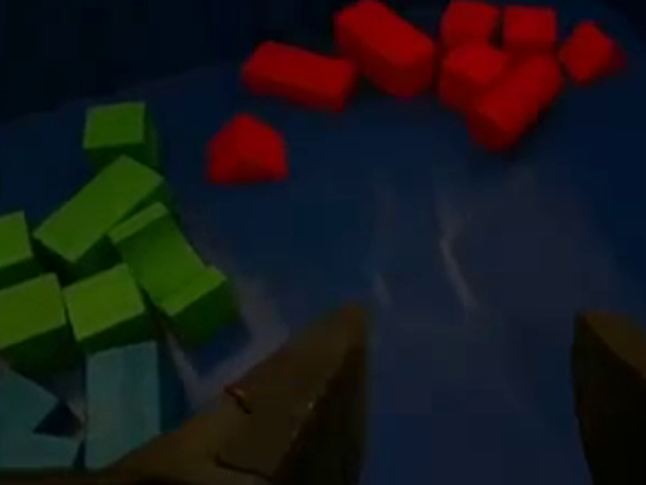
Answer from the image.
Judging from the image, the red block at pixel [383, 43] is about seven centimetres long.
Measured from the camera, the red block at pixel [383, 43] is forty-two centimetres away.
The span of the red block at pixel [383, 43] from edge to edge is four centimetres.
